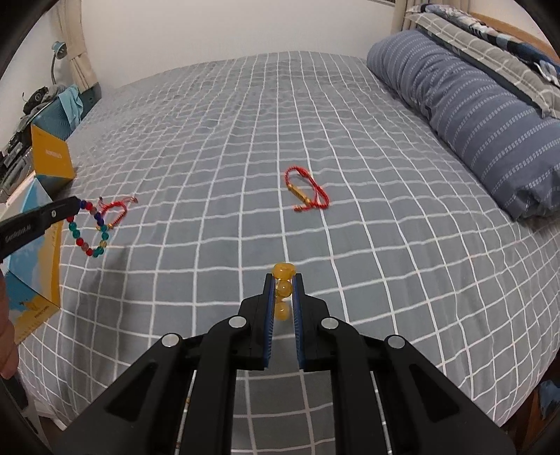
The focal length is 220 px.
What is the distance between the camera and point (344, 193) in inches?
11.16

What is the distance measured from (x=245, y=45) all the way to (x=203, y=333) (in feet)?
3.700

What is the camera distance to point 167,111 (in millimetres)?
542

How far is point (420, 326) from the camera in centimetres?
17.3

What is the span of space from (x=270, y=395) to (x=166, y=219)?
242 millimetres

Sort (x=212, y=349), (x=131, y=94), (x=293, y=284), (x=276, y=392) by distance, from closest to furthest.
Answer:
(x=212, y=349), (x=293, y=284), (x=276, y=392), (x=131, y=94)

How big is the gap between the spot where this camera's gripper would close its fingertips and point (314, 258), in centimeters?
10.0

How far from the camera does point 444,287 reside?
0.195 m

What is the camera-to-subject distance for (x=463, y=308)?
0.179 m

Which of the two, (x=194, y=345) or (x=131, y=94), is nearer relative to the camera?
(x=194, y=345)

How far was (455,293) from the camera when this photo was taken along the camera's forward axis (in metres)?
0.190

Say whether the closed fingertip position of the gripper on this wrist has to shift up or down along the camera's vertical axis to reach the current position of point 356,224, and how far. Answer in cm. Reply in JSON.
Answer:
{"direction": "up", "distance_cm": 4.0}

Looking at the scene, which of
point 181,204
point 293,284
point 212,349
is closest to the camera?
point 212,349

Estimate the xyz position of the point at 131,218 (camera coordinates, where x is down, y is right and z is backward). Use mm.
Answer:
(-14, -231, -262)

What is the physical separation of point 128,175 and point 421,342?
52.5 centimetres

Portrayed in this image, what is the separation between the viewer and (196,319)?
0.182m

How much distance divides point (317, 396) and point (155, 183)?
373 mm

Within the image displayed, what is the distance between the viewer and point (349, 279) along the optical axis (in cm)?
20.9

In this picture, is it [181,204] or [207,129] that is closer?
[181,204]

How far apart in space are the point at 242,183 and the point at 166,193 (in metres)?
0.123

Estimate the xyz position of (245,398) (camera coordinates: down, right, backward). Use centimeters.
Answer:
(14.6, -3.5, -14.0)

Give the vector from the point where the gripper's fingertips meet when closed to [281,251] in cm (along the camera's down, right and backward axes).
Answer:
(-1.1, -0.6, -10.1)

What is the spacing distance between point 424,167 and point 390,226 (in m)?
0.186

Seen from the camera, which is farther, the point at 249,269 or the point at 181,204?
the point at 181,204

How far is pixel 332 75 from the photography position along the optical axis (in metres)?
0.662

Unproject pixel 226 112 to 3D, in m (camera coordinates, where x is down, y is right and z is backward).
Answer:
(-0.302, -0.155, -0.491)

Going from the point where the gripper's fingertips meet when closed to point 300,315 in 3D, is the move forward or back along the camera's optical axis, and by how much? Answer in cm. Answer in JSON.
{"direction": "back", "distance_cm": 4.9}
